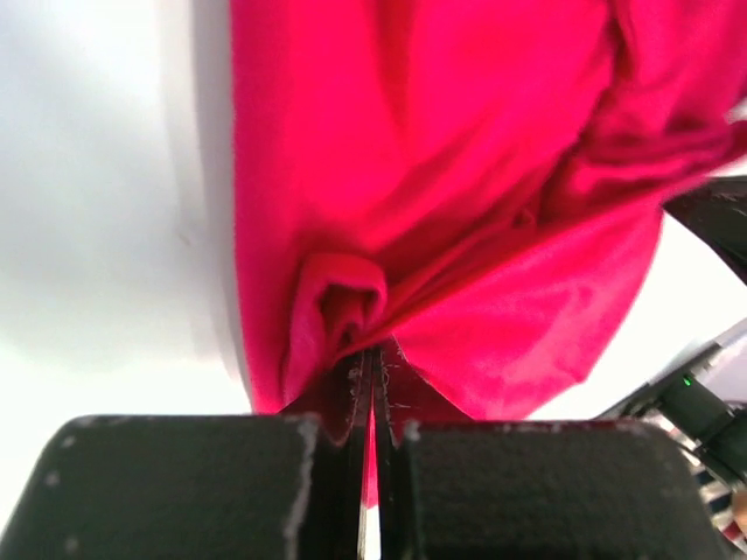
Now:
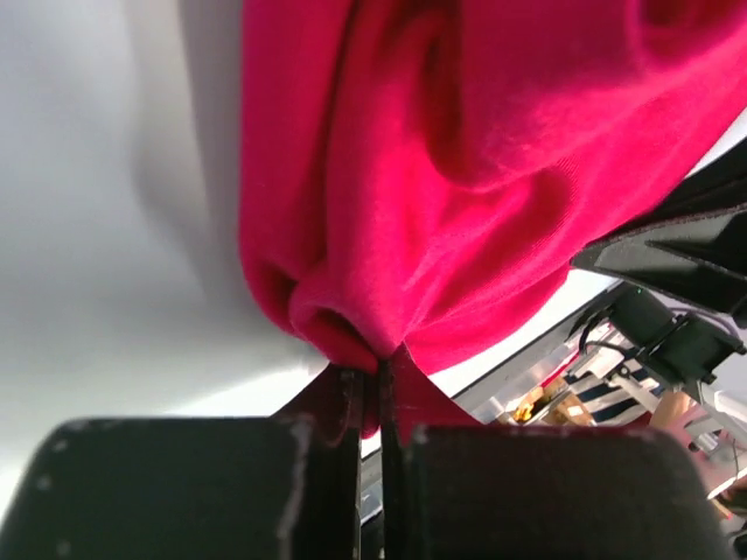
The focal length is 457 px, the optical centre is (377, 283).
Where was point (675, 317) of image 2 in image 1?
[731, 411]
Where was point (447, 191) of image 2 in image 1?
hidden
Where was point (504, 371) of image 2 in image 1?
hidden
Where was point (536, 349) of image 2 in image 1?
hidden
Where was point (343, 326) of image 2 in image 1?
moved
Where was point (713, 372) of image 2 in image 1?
out of view
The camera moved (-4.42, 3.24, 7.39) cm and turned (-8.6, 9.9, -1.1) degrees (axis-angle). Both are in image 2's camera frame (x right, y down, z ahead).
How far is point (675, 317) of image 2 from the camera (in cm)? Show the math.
In image 1: (731, 411)
Lens distortion: small
Without the rotation = (731, 411) rotated by (8.6, -9.9, 1.1) degrees = (609, 335)
Parallax in x = 609 - 675 = -66 px
Pixels from centre = 609 - 377 = 232 px
Depth = (focal length * move right - pixels from centre * move ahead) / parallax = (457 * (-4.42) - 232 * 7.39) / (-66) = (-2019.94 - 1714.48) / (-66) = -3734.42 / (-66) = 56.6 cm
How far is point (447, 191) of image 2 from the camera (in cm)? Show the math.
In image 1: hidden, so can't triangulate
Depth by eye ~ 11.7 cm
